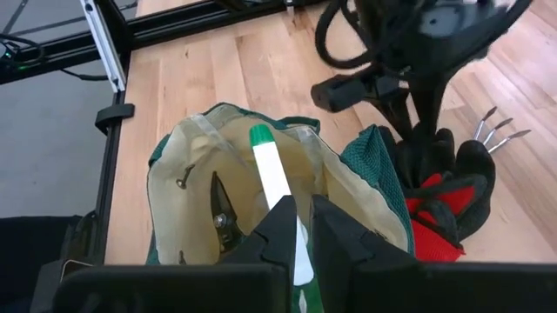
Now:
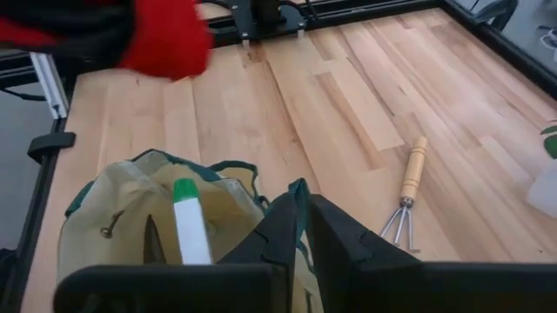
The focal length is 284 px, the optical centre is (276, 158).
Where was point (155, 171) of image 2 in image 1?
[223, 126]
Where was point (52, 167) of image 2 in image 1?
[117, 135]
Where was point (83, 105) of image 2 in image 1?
[138, 79]
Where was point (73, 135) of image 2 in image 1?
[132, 106]
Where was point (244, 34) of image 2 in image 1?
[289, 0]
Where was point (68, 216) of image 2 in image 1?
[151, 164]
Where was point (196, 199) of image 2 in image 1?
[273, 143]
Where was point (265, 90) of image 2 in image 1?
[312, 57]
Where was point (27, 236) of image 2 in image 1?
[102, 196]
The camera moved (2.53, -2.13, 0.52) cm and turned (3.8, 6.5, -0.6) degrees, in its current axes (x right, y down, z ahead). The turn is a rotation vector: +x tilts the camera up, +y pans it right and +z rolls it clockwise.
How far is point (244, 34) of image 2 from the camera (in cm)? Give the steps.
In image 1: (289, 0)
Lens distortion: small
Without the rotation = (289, 0) rotated by (-3.8, -6.5, 0.6) degrees = (258, 24)
Disparity in x = 258 - 244 = 14 px
Pixels from centre = 258 - 276 = -18 px
Depth = (focal length * move right - pixels from centre * move ahead) / disparity = (284 * 2.53 - (-18) * 0.52) / 14 = (718.52 - (-9.36)) / 14 = 727.88 / 14 = 52.0 cm
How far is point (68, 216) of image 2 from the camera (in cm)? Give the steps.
In image 1: (151, 164)
Lens distortion: small
Without the rotation = (151, 164) rotated by (-3.8, -6.5, 0.6) degrees = (110, 182)
Disparity in x = 110 - 68 = 42 px
Pixels from centre = 110 - 276 = -166 px
Depth = (focal length * move right - pixels from centre * move ahead) / disparity = (284 * 2.53 - (-166) * 0.52) / 42 = (718.52 - (-86.32)) / 42 = 804.84 / 42 = 19.2 cm
